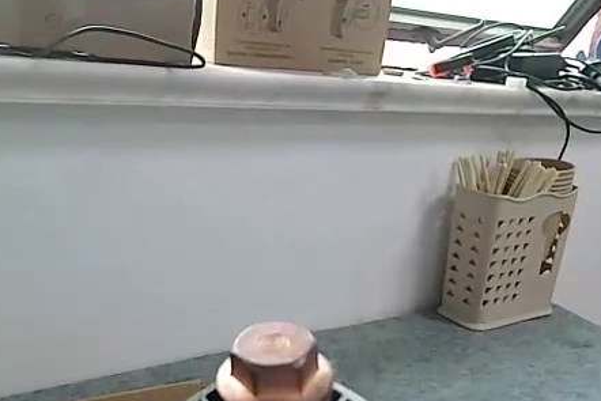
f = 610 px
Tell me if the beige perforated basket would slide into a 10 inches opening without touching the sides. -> yes
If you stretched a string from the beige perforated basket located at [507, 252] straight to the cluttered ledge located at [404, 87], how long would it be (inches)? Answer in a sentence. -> The distance is about 8.7 inches.
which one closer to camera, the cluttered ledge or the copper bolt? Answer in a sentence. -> The copper bolt is closer to the camera.
